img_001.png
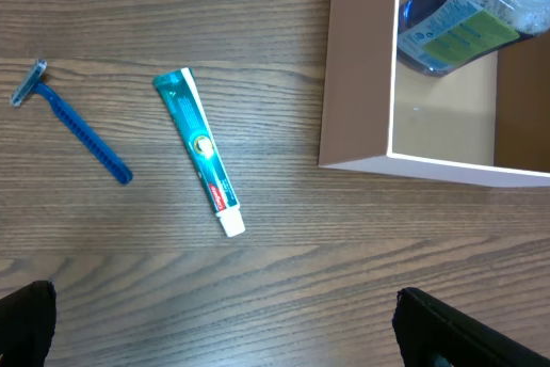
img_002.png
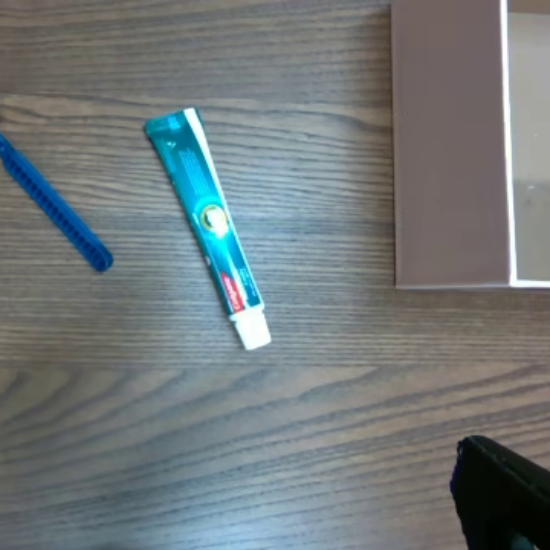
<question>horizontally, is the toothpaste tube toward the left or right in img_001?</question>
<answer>Left</answer>
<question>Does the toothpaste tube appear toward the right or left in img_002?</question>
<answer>Left</answer>
